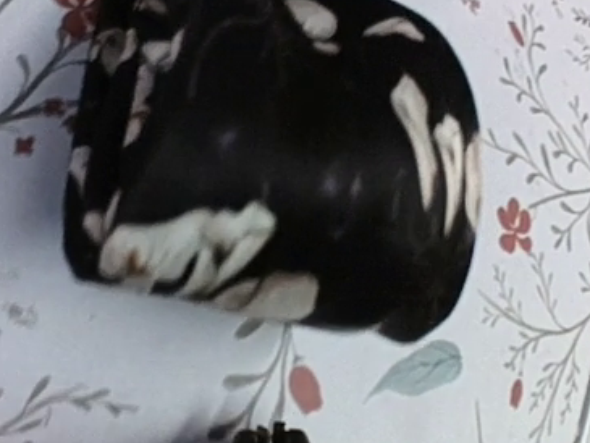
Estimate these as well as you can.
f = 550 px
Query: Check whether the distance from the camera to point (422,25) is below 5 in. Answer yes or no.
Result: Yes
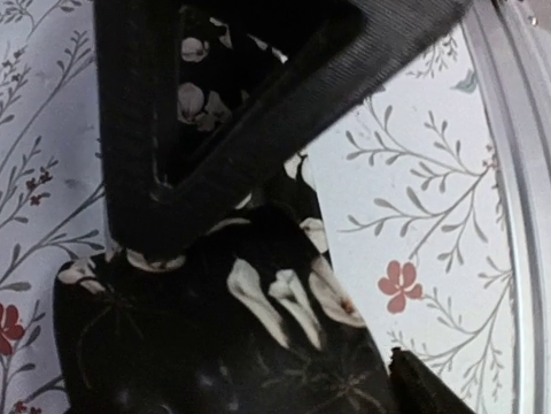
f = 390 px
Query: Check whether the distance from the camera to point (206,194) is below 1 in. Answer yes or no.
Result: No
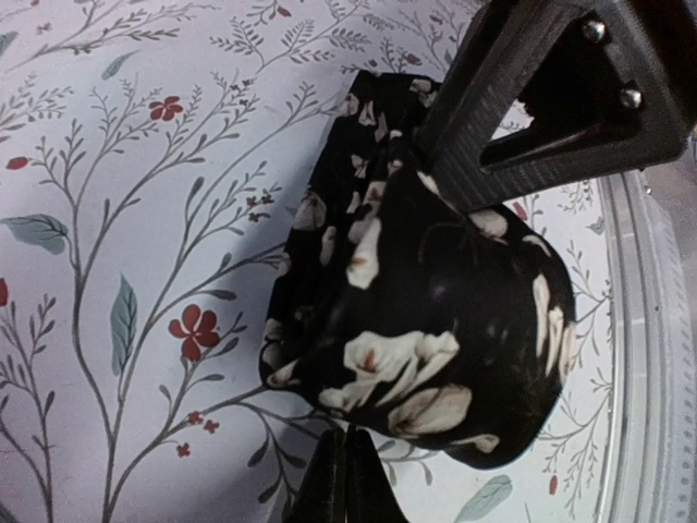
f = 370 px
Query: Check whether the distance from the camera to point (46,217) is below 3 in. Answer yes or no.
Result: No
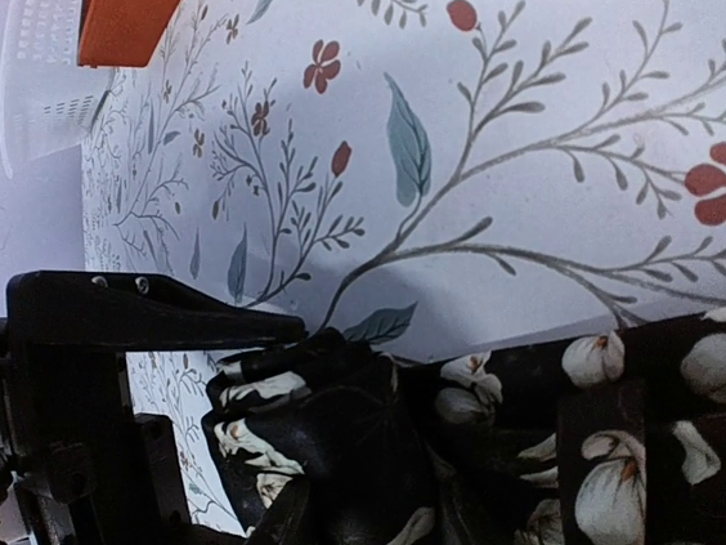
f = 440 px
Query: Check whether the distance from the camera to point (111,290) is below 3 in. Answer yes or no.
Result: No
